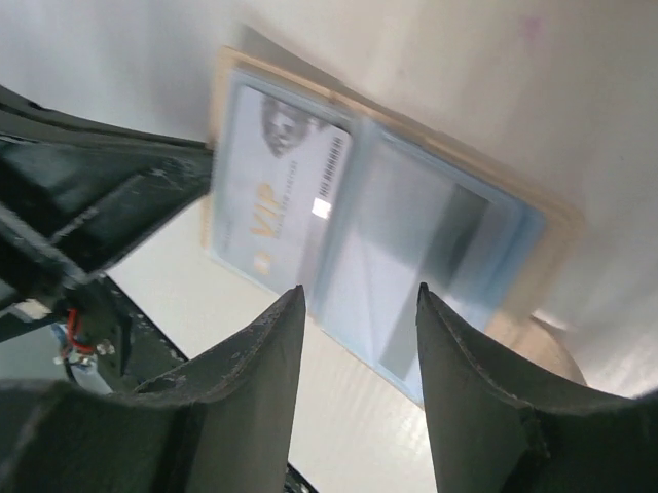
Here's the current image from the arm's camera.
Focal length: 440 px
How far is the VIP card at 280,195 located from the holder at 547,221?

109mm

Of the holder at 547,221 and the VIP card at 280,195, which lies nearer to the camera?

The holder is closer to the camera.

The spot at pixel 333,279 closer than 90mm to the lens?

no

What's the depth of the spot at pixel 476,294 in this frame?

156mm or so.

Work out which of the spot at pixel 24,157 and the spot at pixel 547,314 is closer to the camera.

The spot at pixel 547,314 is the nearer one.

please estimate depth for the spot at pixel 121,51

The camera is 258mm from the spot at pixel 121,51.

